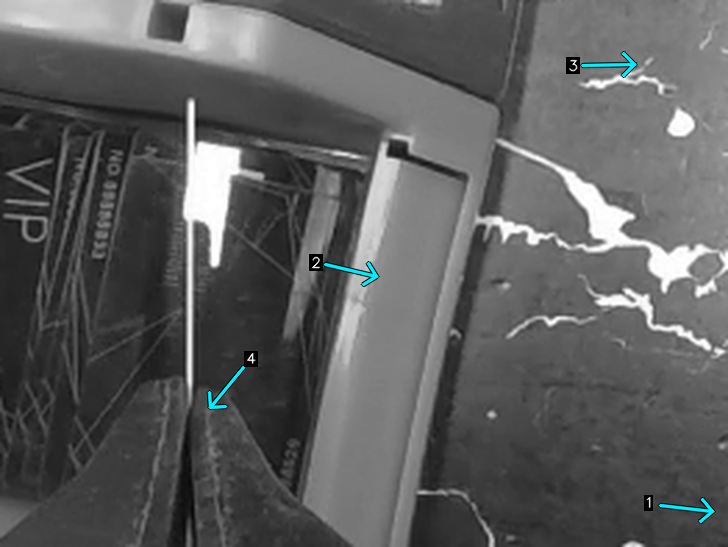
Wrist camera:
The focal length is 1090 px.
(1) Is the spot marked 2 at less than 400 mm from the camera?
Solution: yes
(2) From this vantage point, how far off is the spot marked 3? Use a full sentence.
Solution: The spot marked 3 lies at roughly 253 mm from the camera.
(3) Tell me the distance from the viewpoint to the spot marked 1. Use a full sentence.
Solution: The camera is separated from the spot marked 1 by 248 mm.
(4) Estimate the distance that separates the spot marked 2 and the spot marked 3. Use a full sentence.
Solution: The spot marked 3 lies at a distance from the spot marked 2 of about 84 mm.
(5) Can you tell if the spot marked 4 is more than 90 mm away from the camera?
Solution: yes
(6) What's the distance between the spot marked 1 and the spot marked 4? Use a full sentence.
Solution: A straight line from the spot marked 1 to the spot marked 4 would be 155 mm long.
